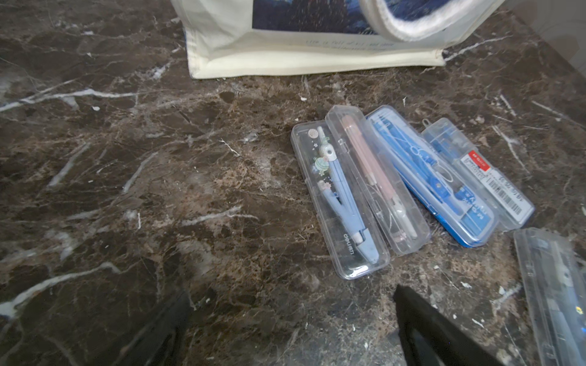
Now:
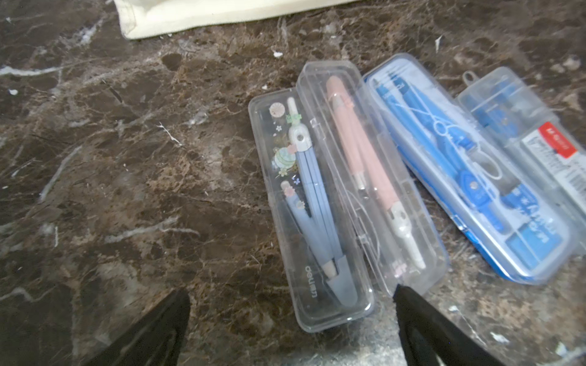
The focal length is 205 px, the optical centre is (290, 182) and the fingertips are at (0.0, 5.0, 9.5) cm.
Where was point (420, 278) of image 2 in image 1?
[415, 242]
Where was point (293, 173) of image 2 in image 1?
[327, 174]
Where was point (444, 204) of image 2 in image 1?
[422, 198]
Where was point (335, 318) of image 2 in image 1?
[365, 269]
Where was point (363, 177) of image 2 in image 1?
[373, 177]
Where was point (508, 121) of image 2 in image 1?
[451, 149]
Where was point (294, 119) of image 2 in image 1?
[323, 140]
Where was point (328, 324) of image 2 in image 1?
[361, 275]
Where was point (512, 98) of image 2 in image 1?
[452, 136]
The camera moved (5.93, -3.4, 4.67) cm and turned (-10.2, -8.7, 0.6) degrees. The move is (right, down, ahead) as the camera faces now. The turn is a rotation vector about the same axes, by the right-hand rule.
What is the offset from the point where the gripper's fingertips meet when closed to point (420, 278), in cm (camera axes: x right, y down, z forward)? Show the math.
Same point in image 1: (415, 242)
Lens distortion: small
With the camera's turn undone = (415, 242) rotated by (10.2, 8.7, -0.6) degrees = (457, 207)
Shift in y = 207 - 278 = -71 px
Pixels from centre = 207 - 182 = 25 px
Depth = (focal length * move down - pixels from centre * move ahead) / shift = (205 * (-3.4) - 25 * 4.67) / (-71) = (-697 - 116.75) / (-71) = -813.75 / (-71) = 11.5 cm
Right of the camera ≈ 7.3 cm
Down from the camera ≈ 5.0 cm
From the fingertips = (right, down, depth) - fingertips = (7.3, 5.0, 11.5) - (0.0, 5.0, 9.5) = (7.3, 0.0, 2.0) cm
Between the fingers? no
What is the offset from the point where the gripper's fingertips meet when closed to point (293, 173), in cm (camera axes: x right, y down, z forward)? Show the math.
Same point in image 1: (327, 174)
Lens distortion: small
With the camera's turn undone = (327, 174) rotated by (10.2, 8.7, -0.6) degrees = (361, 135)
Shift in x = 361 - 293 = 68 px
Pixels from centre = 361 - 290 = 71 px
Depth = (focal length * move right - pixels from centre * move ahead) / shift = (205 * 5.93 - 71 * 4.67) / 68 = (1215.65 - 331.57) / 68 = 884.08 / 68 = 13.0 cm
Right of the camera = (x - centre x) * depth / focal length = (293 - 290) * 13.0 / 205 = 0.2 cm
Down from the camera = (y - centre y) * depth / focal length = (173 - 182) * 13.0 / 205 = -0.6 cm
From the fingertips = (right, down, depth) - fingertips = (0.2, -0.6, 13.0) - (0.0, 5.0, 9.5) = (0.2, -5.6, 3.5) cm
Between the fingers? no
